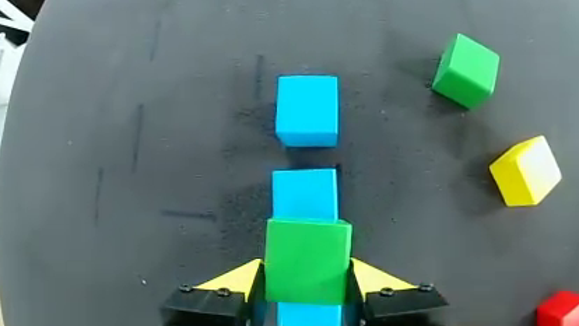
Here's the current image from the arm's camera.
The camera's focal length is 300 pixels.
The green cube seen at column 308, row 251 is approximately 29 millimeters in width.
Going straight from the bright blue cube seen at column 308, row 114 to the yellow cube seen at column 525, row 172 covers 123 millimeters.
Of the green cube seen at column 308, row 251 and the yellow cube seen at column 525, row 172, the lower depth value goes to the green cube.
